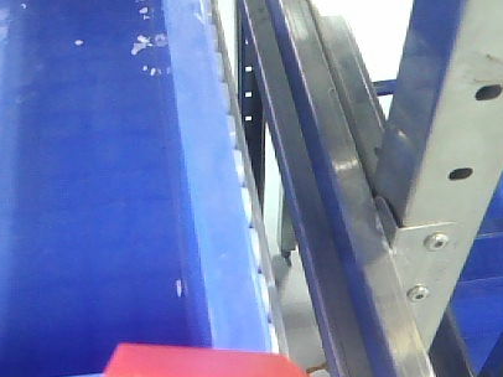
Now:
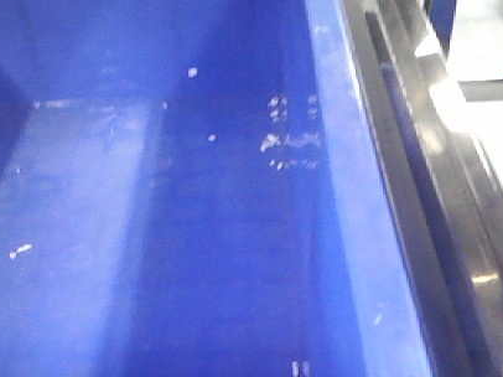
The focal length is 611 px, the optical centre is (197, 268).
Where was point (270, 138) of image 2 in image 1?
[141, 39]
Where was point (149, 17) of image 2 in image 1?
out of view
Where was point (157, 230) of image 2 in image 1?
[29, 152]
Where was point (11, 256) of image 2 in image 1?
out of view
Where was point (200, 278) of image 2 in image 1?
[78, 202]
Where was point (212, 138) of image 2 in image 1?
[79, 42]
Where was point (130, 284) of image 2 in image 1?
[6, 215]
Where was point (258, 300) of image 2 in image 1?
[139, 220]
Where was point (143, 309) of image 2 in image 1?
[22, 241]
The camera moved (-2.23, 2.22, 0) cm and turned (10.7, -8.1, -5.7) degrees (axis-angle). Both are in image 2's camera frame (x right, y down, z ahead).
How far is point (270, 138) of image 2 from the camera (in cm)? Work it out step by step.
Match in image 1: (141, 39)
Lens distortion: small
Corrected for the turn = (141, 39) rotated by (-10.7, 8.1, 5.7) degrees = (245, 162)
Disparity in x = 245 - 270 = -25 px
Pixels from centre = 245 - 197 = 48 px
Depth = (focal length * move right - pixels from centre * move ahead) / disparity = (611 * (-2.23) - 48 * 0) / (-25) = (-1362.53 - 0) / (-25) = -1362.53 / (-25) = 54.5 cm
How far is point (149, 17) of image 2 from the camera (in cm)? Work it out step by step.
Match in image 1: out of view, so can't triangulate
Depth: about 54.5 cm
